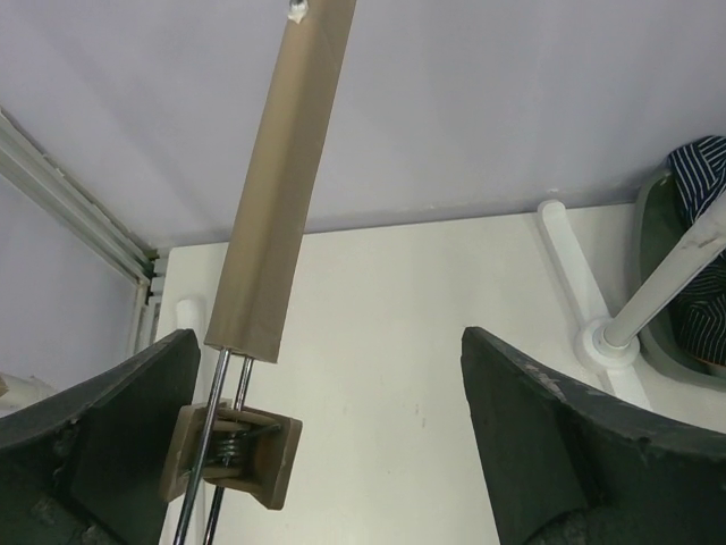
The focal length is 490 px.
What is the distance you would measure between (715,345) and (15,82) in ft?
2.333

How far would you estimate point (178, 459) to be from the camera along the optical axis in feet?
0.362

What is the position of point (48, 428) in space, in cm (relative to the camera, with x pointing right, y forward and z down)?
(-4.9, 7.3, 2.4)

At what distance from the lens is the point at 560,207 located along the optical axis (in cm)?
60.4

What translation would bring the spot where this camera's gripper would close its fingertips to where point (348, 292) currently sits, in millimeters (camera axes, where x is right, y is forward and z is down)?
(-8, 466, 6)

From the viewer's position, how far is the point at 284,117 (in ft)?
0.419

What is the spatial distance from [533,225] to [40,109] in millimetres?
560

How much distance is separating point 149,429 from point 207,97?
0.413 m

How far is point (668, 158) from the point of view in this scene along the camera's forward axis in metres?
0.568

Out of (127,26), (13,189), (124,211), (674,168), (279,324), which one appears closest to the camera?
(279,324)

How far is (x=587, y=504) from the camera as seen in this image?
0.077 m

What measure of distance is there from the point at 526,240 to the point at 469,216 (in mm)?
80

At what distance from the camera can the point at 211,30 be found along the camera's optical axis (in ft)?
1.288

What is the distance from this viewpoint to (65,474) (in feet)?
0.236

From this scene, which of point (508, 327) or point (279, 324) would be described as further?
point (508, 327)

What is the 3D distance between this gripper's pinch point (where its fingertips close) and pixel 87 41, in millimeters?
389

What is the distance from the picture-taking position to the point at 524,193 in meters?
0.616

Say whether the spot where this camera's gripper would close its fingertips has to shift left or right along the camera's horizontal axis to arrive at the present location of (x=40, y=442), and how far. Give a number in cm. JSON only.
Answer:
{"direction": "left", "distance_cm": 3.5}

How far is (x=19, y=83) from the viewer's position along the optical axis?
42.4 cm

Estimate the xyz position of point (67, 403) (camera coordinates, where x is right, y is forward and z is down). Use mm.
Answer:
(-54, 87, 24)

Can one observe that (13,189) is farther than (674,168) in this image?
No

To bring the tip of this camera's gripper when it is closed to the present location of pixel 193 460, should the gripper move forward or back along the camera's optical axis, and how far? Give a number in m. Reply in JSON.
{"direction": "back", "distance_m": 0.035}

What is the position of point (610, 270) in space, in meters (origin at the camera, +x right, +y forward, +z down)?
(0.288, 0.587, -0.002)

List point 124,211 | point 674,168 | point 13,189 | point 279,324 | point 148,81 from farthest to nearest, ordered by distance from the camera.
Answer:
1. point 124,211
2. point 674,168
3. point 13,189
4. point 148,81
5. point 279,324

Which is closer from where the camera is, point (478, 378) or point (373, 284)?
point (478, 378)

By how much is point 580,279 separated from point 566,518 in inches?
20.72

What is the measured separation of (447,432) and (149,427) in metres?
0.465
